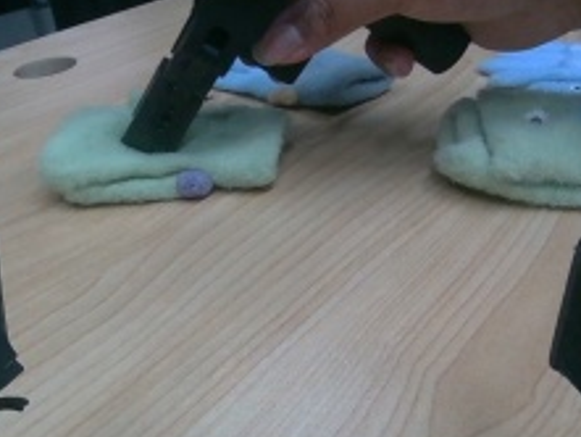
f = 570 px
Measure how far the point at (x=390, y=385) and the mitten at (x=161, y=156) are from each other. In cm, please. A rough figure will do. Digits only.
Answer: 15
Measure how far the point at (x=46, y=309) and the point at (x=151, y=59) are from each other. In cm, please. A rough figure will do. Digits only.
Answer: 28
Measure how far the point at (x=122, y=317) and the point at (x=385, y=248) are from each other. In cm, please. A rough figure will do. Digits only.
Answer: 10
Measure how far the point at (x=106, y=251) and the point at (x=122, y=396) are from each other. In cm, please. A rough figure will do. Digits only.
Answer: 8
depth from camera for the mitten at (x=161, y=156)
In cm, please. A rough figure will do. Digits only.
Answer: 25
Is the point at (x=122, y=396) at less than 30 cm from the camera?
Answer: yes
